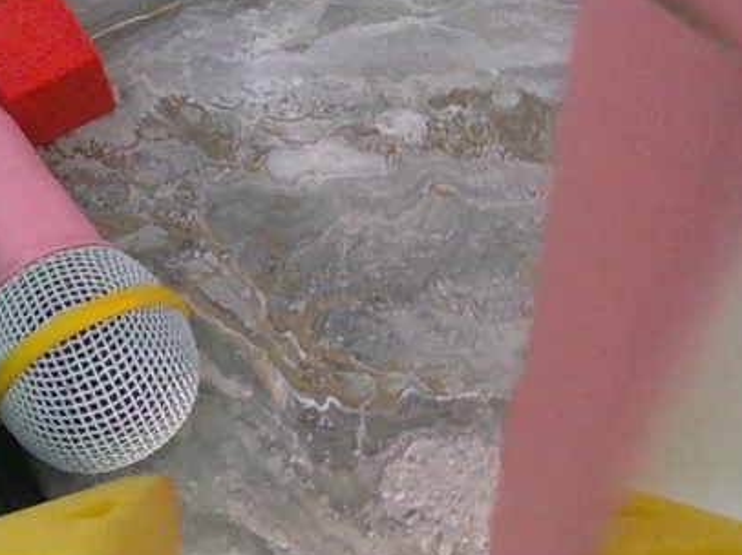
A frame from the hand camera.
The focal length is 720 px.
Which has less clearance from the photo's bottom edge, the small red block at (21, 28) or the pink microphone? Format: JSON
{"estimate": "the pink microphone"}
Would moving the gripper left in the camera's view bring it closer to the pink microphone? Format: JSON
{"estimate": "yes"}
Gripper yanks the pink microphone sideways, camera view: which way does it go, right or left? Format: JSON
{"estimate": "right"}
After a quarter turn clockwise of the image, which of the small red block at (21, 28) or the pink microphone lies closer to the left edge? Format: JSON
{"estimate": "the pink microphone"}
